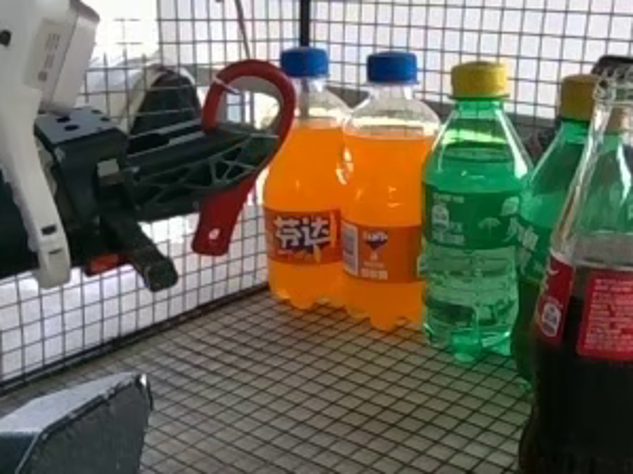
**Can you tell me which is farther away, pixel <79, 168> or pixel <471, 301>?**
pixel <471, 301>

**Looking at this photo, what's the depth of the red bottle opener located at <219, 221> (cm)?**
38.5

**Check whether the distance from the camera to pixel <138, 106> exceeds 78 cm.**
No.

**Tell me the distance from the camera to pixel <475, 420>. [cm]**
39.3

**How far from the camera would you say pixel <75, 56> is (cm)?**
30.5

**For this image, determine the depth of pixel <280, 373>. [cm]**
44.7

**camera to pixel <553, 199> distance pls
[cm]**
39.0

